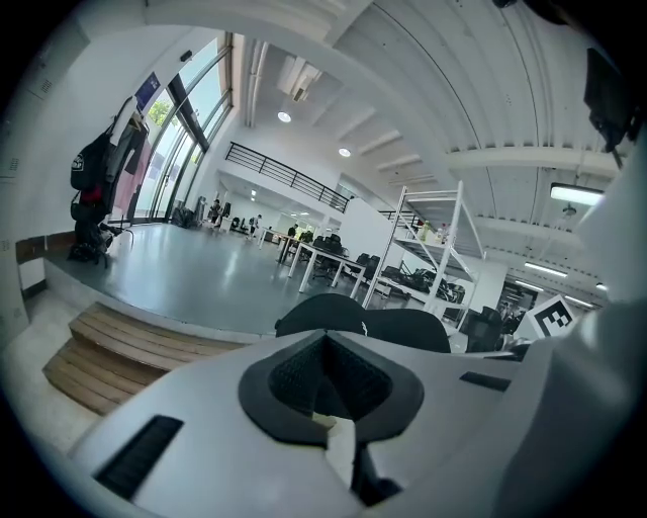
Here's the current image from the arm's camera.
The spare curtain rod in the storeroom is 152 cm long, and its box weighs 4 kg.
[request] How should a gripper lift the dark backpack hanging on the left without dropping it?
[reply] Grip it firmly by its top handle or a strap and lift it slowly.
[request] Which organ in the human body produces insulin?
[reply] The pancreas
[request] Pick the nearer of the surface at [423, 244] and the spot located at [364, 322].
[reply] the spot located at [364, 322]
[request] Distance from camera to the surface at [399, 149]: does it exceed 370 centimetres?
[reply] yes
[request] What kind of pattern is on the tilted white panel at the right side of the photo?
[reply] It has a black-and-white blocky square pattern, like a fiducial marker.
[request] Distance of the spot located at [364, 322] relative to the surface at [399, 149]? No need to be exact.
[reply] about 833 centimetres
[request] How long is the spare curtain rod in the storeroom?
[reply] The spare curtain rod is 152 cm long.
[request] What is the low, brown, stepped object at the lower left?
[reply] It is a short set of wooden steps.
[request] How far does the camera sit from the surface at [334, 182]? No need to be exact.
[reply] about 733 centimetres
